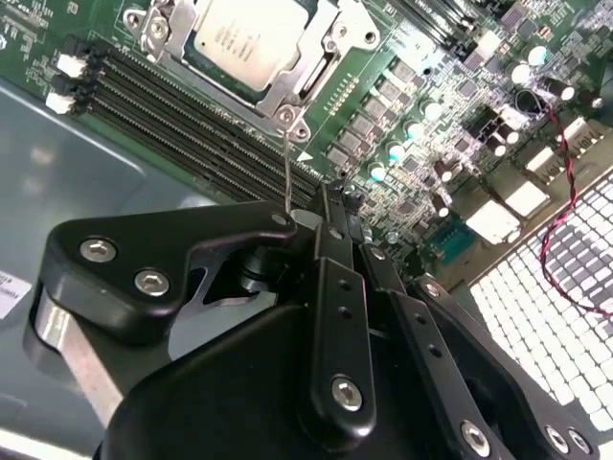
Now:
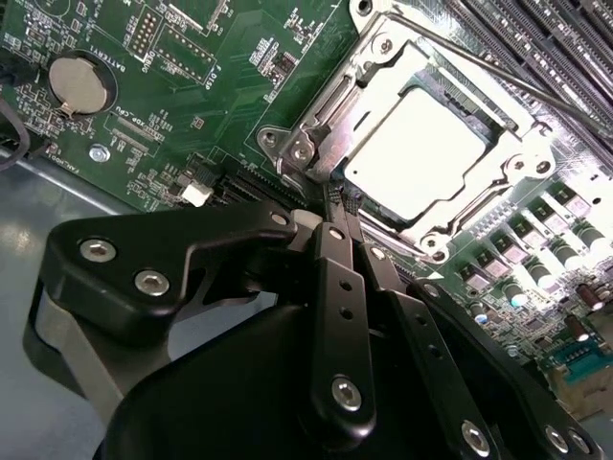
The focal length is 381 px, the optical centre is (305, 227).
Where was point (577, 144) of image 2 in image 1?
[395, 14]
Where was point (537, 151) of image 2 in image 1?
[357, 19]
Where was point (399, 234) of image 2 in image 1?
[256, 107]
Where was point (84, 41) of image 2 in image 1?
out of view
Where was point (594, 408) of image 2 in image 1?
[458, 279]
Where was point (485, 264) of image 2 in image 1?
[340, 137]
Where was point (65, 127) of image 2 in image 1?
out of view
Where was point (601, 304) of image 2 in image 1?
[451, 174]
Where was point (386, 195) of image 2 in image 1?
[235, 67]
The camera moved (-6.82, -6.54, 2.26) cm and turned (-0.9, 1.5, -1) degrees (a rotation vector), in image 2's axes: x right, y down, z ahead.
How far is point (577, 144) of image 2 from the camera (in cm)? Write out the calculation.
Match in image 1: (395, 14)
Lens distortion: small
Corrected for the turn = (395, 14) rotated by (0.9, -1.5, 1) degrees = (389, 9)
Parallax in x = 389 - 577 = -188 px
Pixels from centre = 389 - 305 = 84 px
Depth = (focal length * move right - pixels from centre * move ahead) / parallax = (381 * (-6.82) - 84 * 2.26) / (-188) = (-2598.42 - 189.84) / (-188) = -2788.26 / (-188) = 14.8 cm
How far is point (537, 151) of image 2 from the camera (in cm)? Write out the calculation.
Match in image 1: (357, 19)
Lens distortion: small
Corrected for the turn = (357, 19) rotated by (0.9, -1.5, 1) degrees = (351, 13)
Parallax in x = 351 - 537 = -186 px
Pixels from centre = 351 - 305 = 46 px
Depth = (focal length * move right - pixels from centre * move ahead) / parallax = (381 * (-6.82) - 46 * 2.26) / (-186) = (-2598.42 - 103.96) / (-186) = -2702.38 / (-186) = 14.5 cm
